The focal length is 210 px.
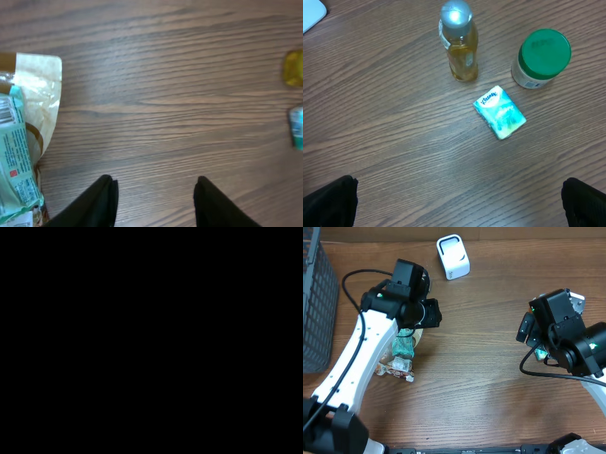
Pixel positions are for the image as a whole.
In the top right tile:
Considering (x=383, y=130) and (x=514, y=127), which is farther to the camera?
(x=383, y=130)

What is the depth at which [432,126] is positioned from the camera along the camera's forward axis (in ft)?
1.16

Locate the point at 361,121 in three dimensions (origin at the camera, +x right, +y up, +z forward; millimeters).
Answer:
(-163, -15, 368)

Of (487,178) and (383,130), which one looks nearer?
(487,178)

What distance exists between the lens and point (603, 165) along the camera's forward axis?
31.8 cm

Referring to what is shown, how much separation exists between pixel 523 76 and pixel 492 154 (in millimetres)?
137

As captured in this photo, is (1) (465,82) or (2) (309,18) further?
(2) (309,18)

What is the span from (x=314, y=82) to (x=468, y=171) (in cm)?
32.1

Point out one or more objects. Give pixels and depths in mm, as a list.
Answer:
- yellow bottle (458, 43): 226 mm
- teal tissue pack (500, 113): 317 mm
- green-lidded jar (542, 56): 264 mm

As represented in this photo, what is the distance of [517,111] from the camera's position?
0.32 meters

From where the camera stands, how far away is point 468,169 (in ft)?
1.12

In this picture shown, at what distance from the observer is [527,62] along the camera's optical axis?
10.48 inches

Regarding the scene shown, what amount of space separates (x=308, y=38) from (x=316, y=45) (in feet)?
0.07

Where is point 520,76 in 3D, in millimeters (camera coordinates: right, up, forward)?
(101, 57, 304)

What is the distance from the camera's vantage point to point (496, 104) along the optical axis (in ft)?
1.05

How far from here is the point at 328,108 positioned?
377 mm

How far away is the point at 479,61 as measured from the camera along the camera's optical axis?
1.175ft

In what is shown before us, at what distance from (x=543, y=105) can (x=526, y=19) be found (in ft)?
0.52
